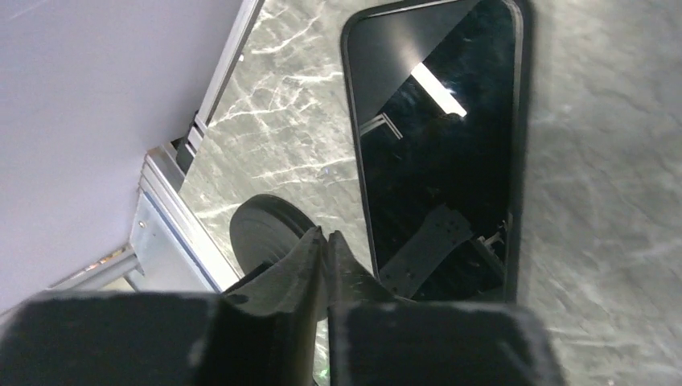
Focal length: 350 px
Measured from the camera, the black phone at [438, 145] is 6 in away.
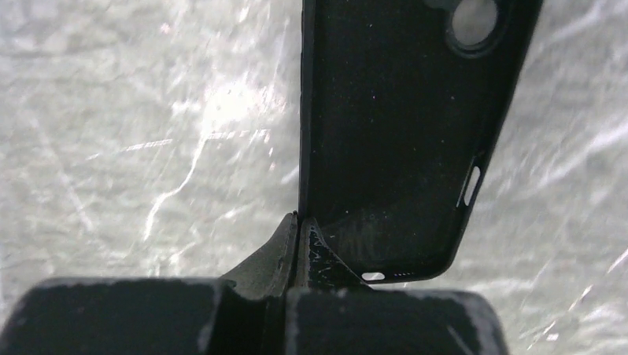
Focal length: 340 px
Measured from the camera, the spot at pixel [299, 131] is 6 in away.
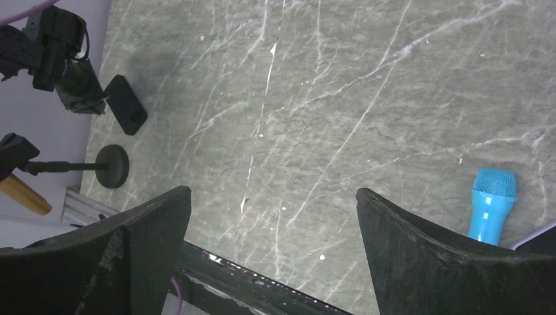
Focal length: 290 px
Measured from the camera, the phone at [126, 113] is 27 in away.
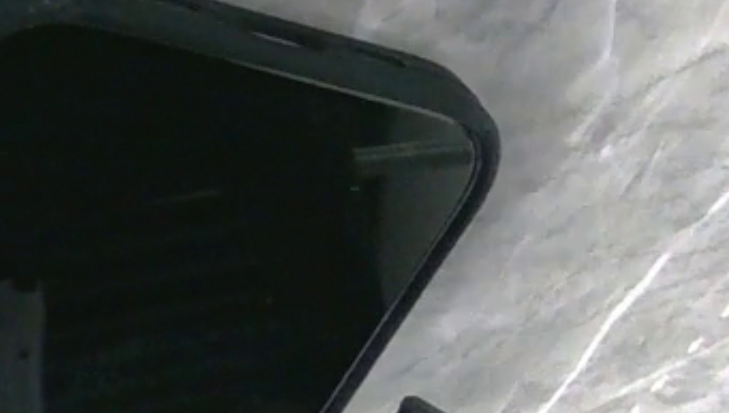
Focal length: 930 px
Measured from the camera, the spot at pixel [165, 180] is 5 in away.
